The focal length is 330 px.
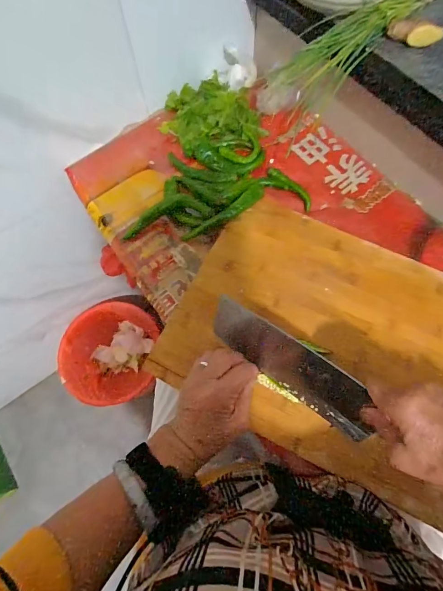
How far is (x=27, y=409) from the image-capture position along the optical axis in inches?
38.92

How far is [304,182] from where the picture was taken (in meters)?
0.52

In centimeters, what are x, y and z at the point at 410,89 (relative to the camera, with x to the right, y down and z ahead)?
(23.1, -25.0, 40.5)

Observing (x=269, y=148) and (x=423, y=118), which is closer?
(x=423, y=118)

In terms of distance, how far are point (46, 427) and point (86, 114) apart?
2.808ft

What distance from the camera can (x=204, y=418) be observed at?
13.20 inches

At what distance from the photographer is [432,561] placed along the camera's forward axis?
0.25m

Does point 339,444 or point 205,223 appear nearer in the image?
point 339,444

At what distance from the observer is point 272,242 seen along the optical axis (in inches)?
18.05

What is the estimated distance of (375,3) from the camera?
1.414ft

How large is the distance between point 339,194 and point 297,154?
0.318ft

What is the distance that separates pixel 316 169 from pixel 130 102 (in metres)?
0.32

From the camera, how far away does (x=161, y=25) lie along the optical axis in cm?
49.3

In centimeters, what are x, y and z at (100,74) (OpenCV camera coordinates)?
(-18.3, -33.4, 51.7)

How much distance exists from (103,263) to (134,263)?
0.16 m

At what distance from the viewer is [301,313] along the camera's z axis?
0.43 meters

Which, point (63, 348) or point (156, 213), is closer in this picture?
point (156, 213)

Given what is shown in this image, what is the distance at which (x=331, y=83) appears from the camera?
0.44 m

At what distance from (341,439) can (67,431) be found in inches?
35.01

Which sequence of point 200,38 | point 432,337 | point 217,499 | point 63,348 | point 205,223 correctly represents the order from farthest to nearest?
point 63,348 > point 200,38 > point 205,223 > point 432,337 > point 217,499

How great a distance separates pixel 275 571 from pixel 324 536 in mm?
79

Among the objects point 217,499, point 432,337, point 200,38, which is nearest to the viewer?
point 217,499

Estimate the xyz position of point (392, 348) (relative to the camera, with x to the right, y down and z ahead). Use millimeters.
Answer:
(214, 67, 405)
